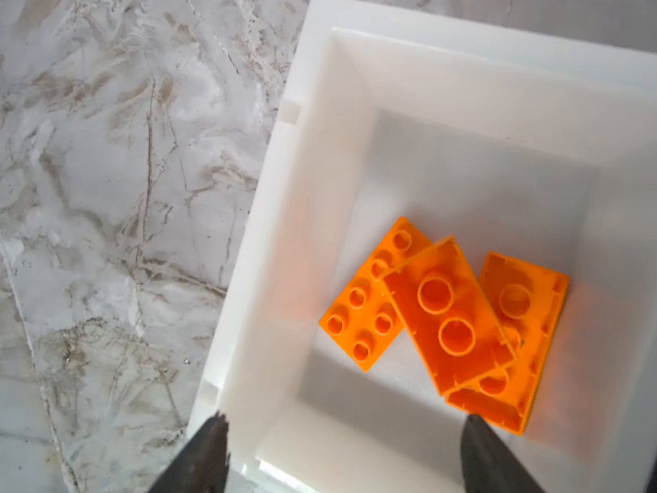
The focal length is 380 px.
Where should a robot be, left or right of the white bin located at column 577, row 155, to pull it away from the side edge of the picture it's nearest?

Left.

Is the horizontal gap from the white bin located at column 577, row 155 to the left edge bigger than half the image width?

Yes.

